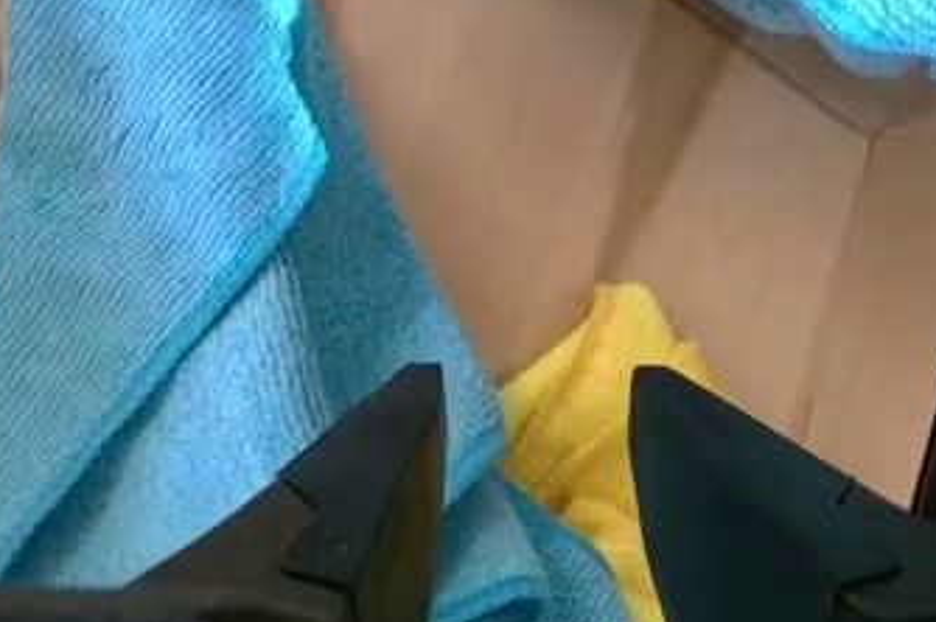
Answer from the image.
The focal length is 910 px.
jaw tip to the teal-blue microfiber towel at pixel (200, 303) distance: 9.6 cm
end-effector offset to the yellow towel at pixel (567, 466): right by 1.5 cm, down by 7.3 cm and forward by 10.0 cm
